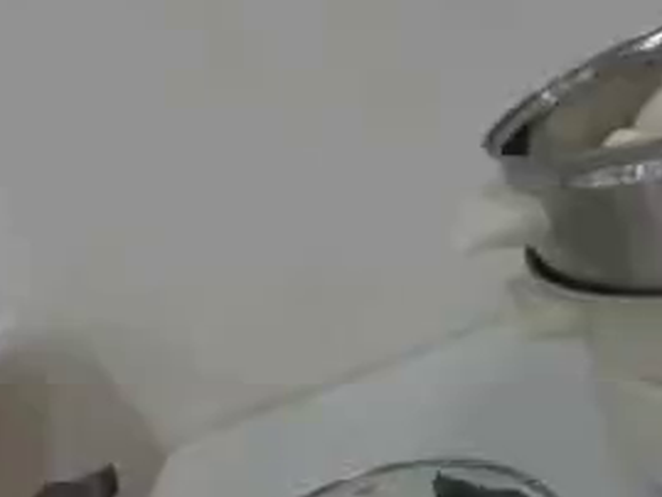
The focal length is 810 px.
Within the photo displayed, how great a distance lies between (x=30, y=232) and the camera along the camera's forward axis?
800mm

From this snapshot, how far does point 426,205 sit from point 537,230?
1.160ft

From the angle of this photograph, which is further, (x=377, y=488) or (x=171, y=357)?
(x=171, y=357)

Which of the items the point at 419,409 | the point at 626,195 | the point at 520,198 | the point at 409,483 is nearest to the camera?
the point at 626,195

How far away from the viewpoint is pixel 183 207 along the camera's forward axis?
788 mm

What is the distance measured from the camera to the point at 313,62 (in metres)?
0.744

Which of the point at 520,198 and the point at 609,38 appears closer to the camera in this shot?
the point at 520,198

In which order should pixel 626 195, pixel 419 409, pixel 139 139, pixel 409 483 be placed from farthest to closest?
1. pixel 139 139
2. pixel 419 409
3. pixel 409 483
4. pixel 626 195

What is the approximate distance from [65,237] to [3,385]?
7.49 inches

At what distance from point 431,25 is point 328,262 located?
0.235 meters

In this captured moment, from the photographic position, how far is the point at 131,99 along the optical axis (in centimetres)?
76.1

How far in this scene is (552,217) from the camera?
1.338 ft

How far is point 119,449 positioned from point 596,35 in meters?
0.623

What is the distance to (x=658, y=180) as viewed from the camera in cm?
35.0

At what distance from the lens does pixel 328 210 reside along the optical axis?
0.782 meters

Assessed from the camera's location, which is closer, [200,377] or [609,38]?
[609,38]

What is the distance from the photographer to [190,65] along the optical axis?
0.750 m

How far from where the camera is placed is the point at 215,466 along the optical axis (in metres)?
0.771

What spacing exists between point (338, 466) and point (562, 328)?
294 millimetres

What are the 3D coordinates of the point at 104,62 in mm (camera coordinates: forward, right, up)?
(752, -214, 175)

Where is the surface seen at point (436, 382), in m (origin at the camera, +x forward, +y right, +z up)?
(0.737, 0.092, -0.120)

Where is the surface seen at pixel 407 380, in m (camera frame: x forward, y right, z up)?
(0.769, 0.069, -0.124)

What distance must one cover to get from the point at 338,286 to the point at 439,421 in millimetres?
187
